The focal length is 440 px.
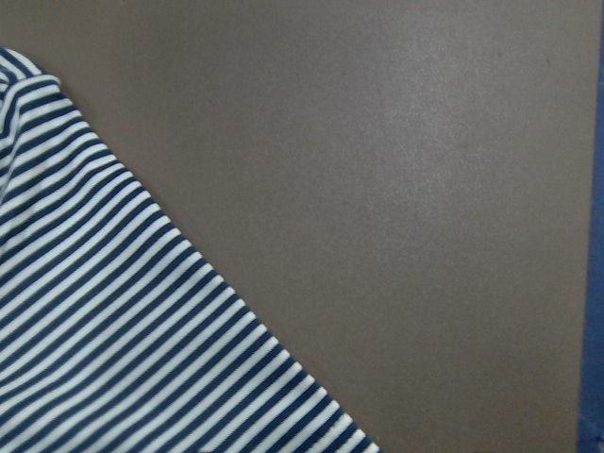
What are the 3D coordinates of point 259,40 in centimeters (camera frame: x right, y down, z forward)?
(-1.9, -8.0, 19.0)

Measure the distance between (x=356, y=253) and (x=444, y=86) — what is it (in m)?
0.081

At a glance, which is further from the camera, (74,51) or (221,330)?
(74,51)

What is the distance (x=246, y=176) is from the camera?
177mm

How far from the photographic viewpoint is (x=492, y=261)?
169 mm

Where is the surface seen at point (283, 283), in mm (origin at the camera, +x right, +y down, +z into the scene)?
(-8, 22, 168)

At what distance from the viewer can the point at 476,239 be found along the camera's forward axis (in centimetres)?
17.1

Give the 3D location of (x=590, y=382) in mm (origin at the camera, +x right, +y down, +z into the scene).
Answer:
(105, 58, 159)

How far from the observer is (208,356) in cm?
15.9

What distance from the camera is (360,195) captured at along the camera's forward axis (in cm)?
17.5

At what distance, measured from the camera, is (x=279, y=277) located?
0.168 m

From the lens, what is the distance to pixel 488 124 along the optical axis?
0.595ft

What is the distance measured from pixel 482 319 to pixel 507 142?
73 mm

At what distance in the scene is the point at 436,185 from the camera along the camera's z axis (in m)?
0.176

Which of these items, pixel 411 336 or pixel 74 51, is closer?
pixel 411 336

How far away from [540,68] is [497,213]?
6.9 cm

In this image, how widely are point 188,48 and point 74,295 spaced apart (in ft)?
0.367

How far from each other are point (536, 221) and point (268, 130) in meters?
0.113

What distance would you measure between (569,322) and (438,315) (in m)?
0.049

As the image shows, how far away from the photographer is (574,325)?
164mm
